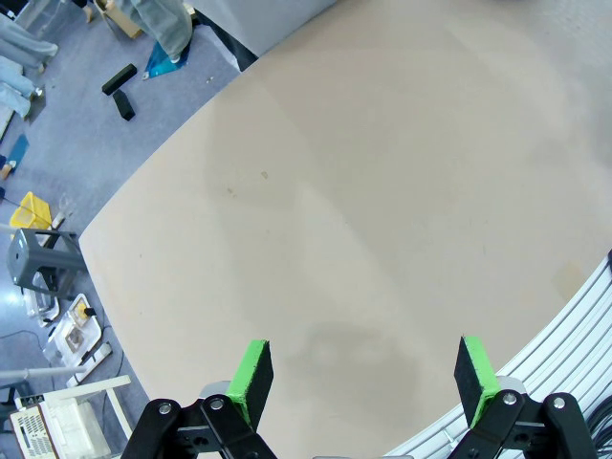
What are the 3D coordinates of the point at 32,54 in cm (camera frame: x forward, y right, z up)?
(208.6, -246.8, 162.1)

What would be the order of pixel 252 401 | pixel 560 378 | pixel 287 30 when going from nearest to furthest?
pixel 252 401 → pixel 560 378 → pixel 287 30

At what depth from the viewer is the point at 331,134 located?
0.470 meters

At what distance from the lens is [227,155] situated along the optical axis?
1.676 feet

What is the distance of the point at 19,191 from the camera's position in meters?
2.051

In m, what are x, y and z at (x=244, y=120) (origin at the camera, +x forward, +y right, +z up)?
(0.514, -0.096, 0.176)

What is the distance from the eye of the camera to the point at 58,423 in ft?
3.119

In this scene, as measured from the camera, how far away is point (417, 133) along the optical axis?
0.437 m

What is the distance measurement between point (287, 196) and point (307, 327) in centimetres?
17.8

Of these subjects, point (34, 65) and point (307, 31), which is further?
point (34, 65)

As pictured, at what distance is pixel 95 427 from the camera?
120.1cm

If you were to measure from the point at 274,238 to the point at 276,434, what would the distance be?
0.273m

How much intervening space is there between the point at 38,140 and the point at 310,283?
109.94 inches

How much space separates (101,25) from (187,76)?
4.681 feet

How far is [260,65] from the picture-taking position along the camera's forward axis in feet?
1.729

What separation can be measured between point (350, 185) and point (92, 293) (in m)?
1.712

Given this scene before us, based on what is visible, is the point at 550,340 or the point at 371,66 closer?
the point at 550,340

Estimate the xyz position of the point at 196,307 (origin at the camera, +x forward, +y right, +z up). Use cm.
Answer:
(48.2, -16.0, -10.8)

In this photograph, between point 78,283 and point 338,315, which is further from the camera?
point 78,283

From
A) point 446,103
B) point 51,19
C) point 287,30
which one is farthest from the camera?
point 51,19

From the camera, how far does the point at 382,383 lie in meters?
0.395

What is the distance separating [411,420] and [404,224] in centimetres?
25.0

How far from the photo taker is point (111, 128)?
5.888 feet
